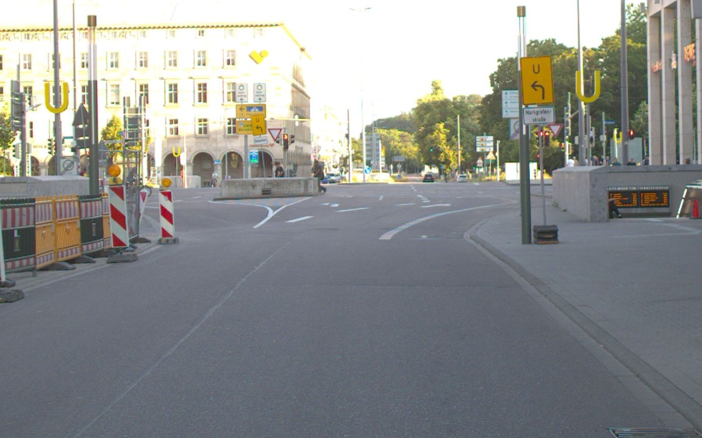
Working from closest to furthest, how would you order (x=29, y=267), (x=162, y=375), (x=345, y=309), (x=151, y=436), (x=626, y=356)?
(x=151, y=436)
(x=162, y=375)
(x=626, y=356)
(x=345, y=309)
(x=29, y=267)

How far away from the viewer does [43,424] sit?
10690 mm

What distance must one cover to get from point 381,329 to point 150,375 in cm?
435

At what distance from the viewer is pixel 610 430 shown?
10700mm

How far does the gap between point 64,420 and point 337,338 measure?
5493mm

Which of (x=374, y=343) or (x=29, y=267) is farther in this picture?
(x=29, y=267)

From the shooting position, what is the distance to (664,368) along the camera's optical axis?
44.1 feet

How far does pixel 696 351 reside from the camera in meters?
14.5

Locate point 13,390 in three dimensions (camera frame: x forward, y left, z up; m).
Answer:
(12.44, 2.39, -1.21)

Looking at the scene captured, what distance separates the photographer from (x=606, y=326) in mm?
16980

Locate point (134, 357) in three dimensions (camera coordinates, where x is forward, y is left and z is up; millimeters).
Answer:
(14266, 1755, -1120)

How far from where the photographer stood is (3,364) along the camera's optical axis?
46.8 feet

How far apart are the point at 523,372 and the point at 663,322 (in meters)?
4.05

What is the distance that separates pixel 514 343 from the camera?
15.7 meters

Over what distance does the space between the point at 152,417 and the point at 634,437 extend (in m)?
2.93

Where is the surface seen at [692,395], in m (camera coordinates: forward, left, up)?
(11.87, -2.31, -1.19)

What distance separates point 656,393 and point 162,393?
3.43m

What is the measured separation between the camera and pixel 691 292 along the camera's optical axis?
2043 centimetres

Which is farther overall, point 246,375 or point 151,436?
point 246,375

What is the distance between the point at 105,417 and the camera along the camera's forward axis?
1076 centimetres

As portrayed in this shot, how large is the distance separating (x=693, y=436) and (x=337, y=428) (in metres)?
2.11

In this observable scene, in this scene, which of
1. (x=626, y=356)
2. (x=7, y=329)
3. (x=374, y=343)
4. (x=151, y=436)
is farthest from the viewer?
(x=7, y=329)

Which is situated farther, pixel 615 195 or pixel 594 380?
pixel 615 195
